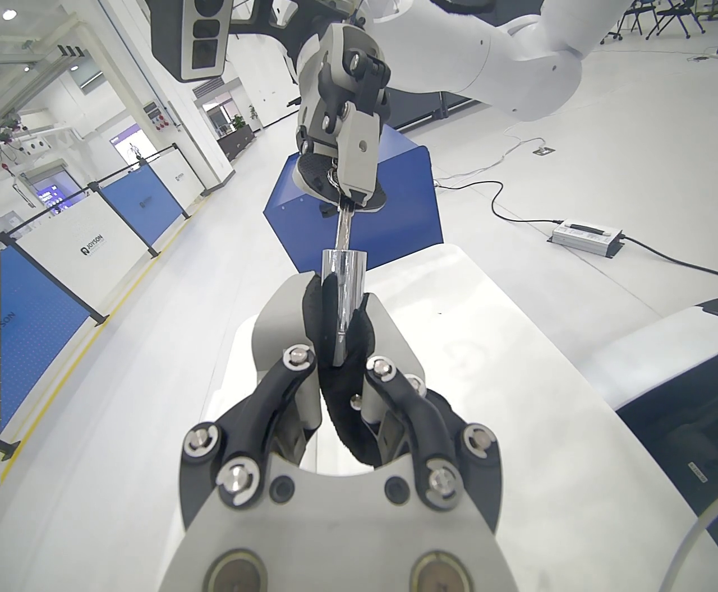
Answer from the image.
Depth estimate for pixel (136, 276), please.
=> 11.9 feet, roughly.
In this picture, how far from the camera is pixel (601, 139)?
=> Depth: 6.1 feet.
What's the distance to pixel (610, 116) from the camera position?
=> Maybe 6.7 feet.
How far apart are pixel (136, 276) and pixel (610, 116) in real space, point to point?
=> I get 18.1 feet.
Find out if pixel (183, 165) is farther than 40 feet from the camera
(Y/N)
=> N
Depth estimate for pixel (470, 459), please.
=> It's roughly 0.2 feet from the lens.
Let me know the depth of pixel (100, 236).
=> Estimated at 10.4 feet.
